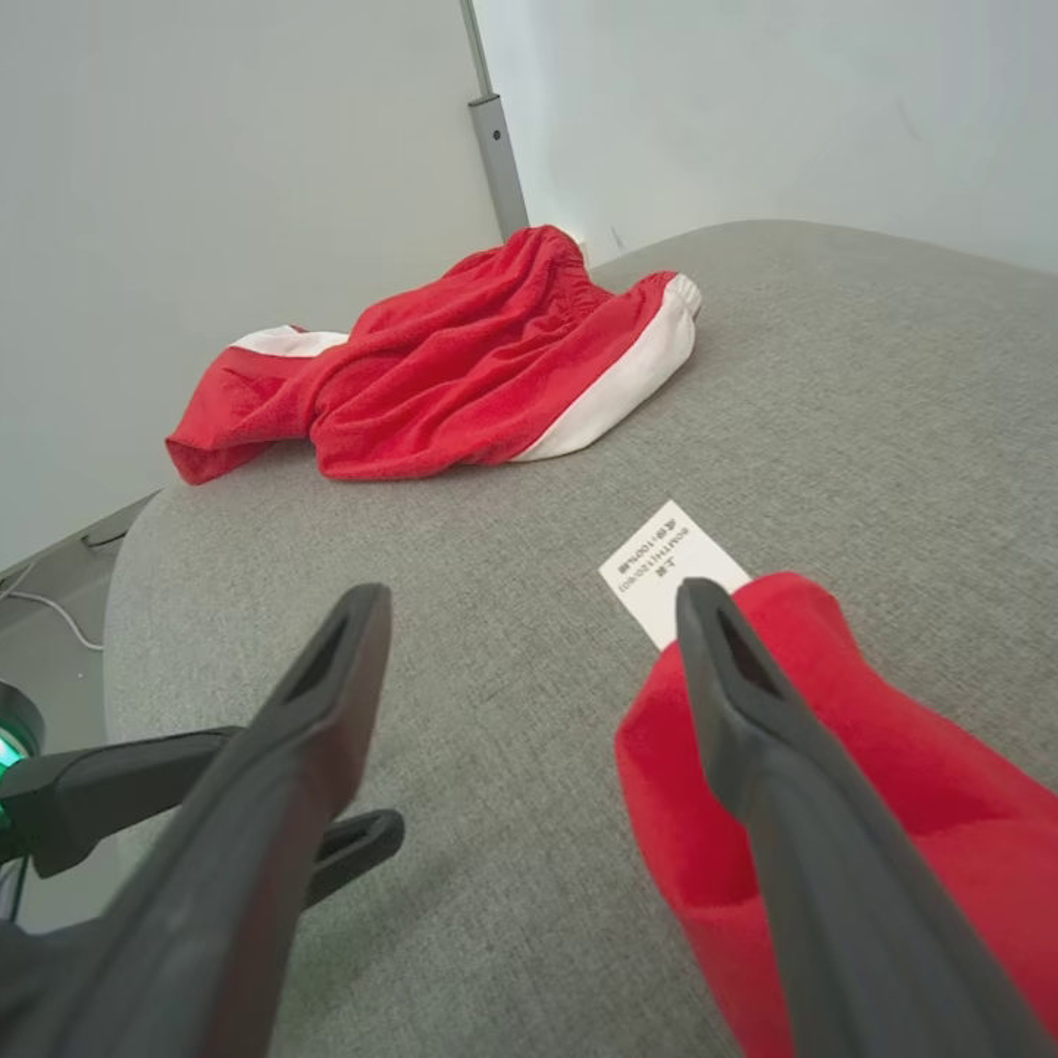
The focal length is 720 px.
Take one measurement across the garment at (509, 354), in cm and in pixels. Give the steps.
Physical size ≈ 27.8 cm
Opposite edges: (185, 478), (694, 285)
Apparent size = √((694 - 185)² + (478 - 285)²) = 544 px
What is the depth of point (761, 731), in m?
0.080
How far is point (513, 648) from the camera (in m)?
0.222
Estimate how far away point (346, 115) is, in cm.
86.5
